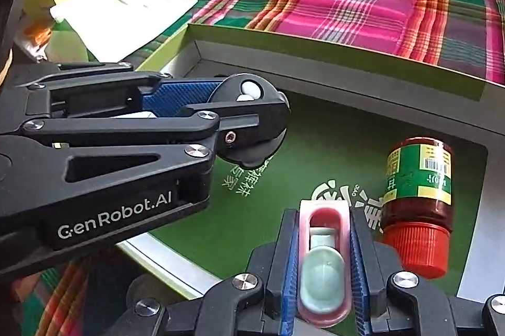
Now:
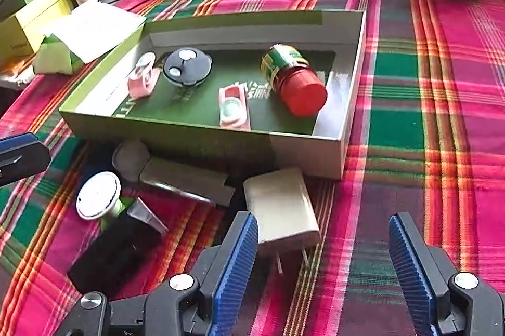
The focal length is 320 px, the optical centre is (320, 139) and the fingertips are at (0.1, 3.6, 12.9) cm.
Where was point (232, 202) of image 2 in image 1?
out of view
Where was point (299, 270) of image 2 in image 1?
out of view
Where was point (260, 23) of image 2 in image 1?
[373, 70]
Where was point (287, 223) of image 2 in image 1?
out of view
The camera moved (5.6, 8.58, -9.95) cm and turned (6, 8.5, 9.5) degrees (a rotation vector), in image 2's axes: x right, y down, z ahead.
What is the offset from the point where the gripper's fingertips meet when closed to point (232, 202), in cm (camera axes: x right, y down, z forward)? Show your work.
Match in image 1: out of view, so can't triangulate
Estimated depth ≈ 17.3 cm
Right of the camera ≈ -4.9 cm
Down from the camera ≈ 3.5 cm
Offset = (right, down, depth) − fingertips = (-4.9, 3.5, 17.3) − (0.1, 3.6, 12.9) = (-5.0, -0.1, 4.4) cm
Between the fingers? no
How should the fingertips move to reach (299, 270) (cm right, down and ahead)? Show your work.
Match in image 1: out of view, so can't triangulate
Estimated depth ≈ 15.2 cm
Right of the camera ≈ -1.0 cm
Down from the camera ≈ 6.6 cm
Offset = (right, down, depth) − fingertips = (-1.0, 6.6, 15.2) − (0.1, 3.6, 12.9) = (-1.1, 3.0, 2.3) cm
Between the fingers? no
